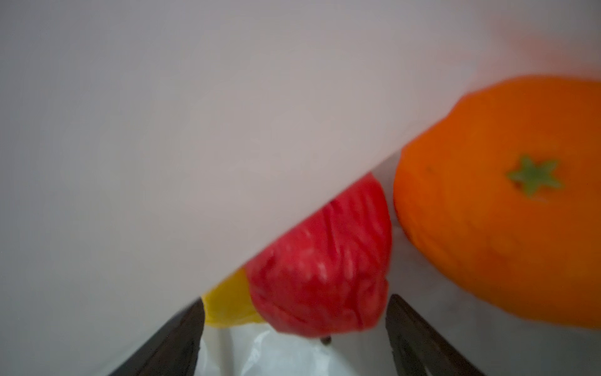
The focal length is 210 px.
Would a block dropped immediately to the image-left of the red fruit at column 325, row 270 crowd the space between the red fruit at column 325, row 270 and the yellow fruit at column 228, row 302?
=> yes
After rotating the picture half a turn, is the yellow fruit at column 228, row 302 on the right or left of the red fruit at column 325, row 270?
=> right
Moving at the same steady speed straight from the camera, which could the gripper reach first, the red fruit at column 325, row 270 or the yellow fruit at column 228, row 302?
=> the red fruit
